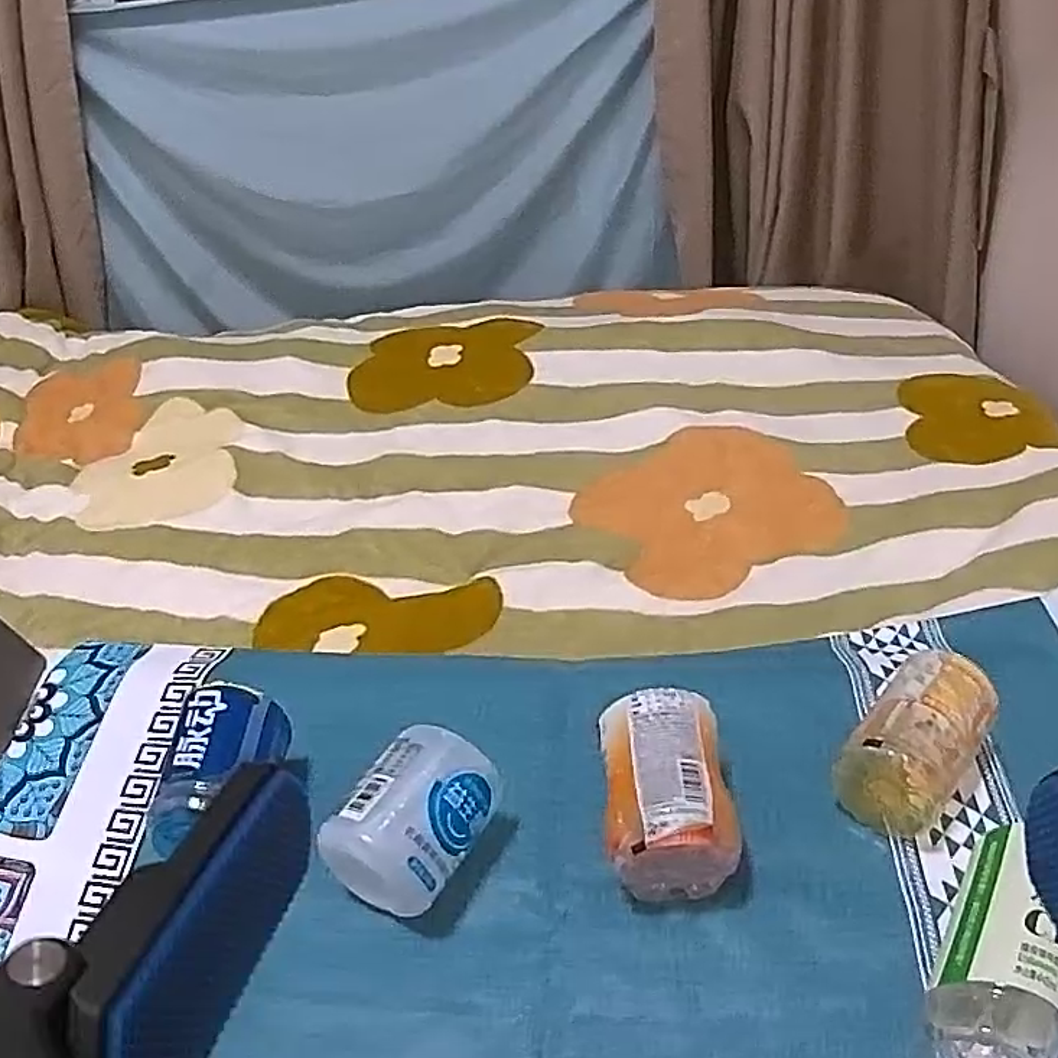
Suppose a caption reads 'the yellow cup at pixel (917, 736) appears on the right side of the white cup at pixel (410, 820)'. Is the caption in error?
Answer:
No
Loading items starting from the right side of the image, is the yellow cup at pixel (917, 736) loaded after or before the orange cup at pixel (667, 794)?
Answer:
Before
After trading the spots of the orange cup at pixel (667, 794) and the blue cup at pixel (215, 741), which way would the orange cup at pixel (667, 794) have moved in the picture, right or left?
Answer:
Left
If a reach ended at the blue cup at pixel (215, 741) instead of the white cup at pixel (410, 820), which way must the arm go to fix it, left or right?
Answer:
Right
